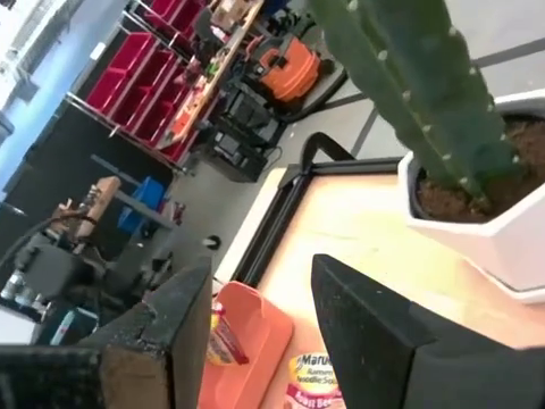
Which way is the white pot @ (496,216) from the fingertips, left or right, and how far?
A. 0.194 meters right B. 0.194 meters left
A

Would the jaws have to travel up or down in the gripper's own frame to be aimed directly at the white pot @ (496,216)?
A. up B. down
B

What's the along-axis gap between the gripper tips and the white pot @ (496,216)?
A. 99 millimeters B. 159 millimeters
B

